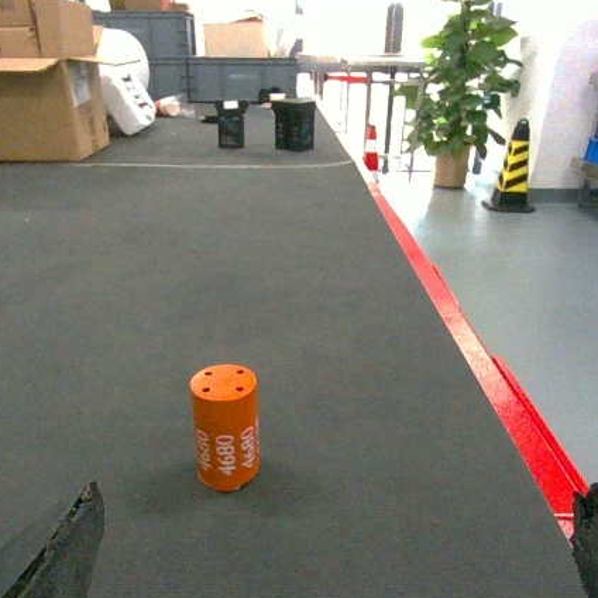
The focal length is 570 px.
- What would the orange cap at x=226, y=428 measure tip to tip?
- 9.0 cm
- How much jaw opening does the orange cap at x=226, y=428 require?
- 4.3 cm
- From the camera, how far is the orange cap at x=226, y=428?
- 37.8 cm
